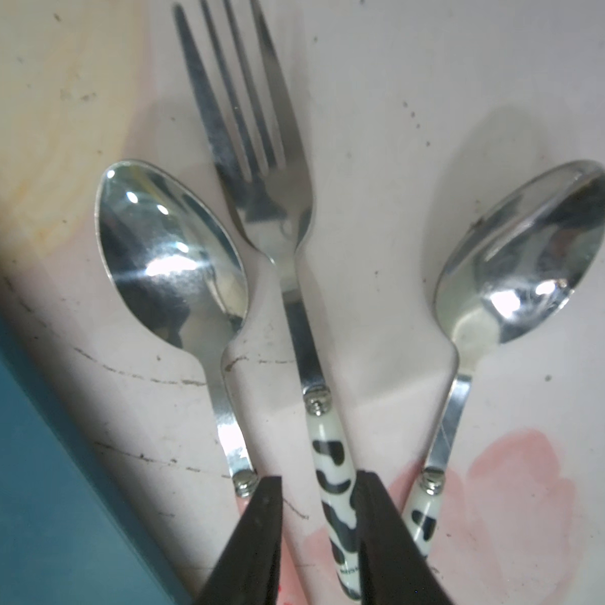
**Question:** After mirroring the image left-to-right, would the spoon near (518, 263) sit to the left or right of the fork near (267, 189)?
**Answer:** left

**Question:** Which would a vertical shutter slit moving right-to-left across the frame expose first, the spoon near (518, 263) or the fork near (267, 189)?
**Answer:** the spoon

